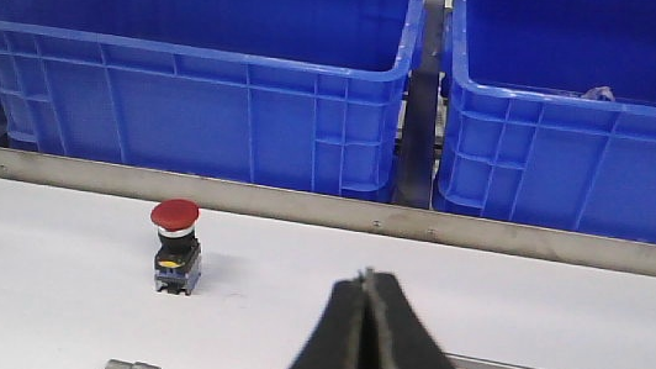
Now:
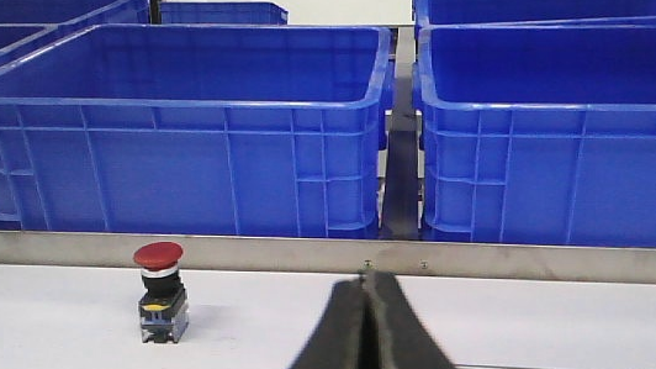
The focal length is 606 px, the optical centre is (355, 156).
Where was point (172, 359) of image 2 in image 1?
[184, 314]
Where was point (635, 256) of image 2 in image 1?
[640, 249]
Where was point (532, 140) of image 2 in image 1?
[559, 131]
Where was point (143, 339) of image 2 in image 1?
[157, 288]
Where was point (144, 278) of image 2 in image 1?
[161, 236]
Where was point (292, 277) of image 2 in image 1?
[302, 229]
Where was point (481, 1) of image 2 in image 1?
out of view
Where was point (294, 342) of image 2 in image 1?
[300, 306]
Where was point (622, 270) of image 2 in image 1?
[624, 260]
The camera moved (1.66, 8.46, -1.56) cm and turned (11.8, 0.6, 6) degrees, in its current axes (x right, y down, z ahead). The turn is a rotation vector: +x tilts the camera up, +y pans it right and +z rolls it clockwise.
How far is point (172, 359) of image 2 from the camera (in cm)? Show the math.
Same point in image 1: (184, 314)
Lens distortion: small
Corrected for the turn = (184, 314) rotated by (-11.8, -0.6, -6) degrees = (188, 477)
Parallax in y = 477 - 359 = 118 px
Pixels from centre = 477 - 156 = 321 px
Depth = (focal length * move down - pixels from centre * move ahead) / parallax = (606 * 8.46 - 321 * (-1.56)) / 118 = (5126.76 - (-500.76)) / 118 = 5627.52 / 118 = 47.7 cm
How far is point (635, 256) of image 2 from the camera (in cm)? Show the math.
Same point in image 1: (640, 249)
Lens distortion: small
Corrected for the turn = (640, 249) rotated by (-11.8, -0.6, -6) degrees = (661, 350)
Parallax in y = 350 - 256 = 94 px
Pixels from centre = 350 - 156 = 194 px
Depth = (focal length * move down - pixels from centre * move ahead) / parallax = (606 * 8.46 - 194 * (-1.56)) / 94 = (5126.76 - (-302.64)) / 94 = 5429.4 / 94 = 57.8 cm
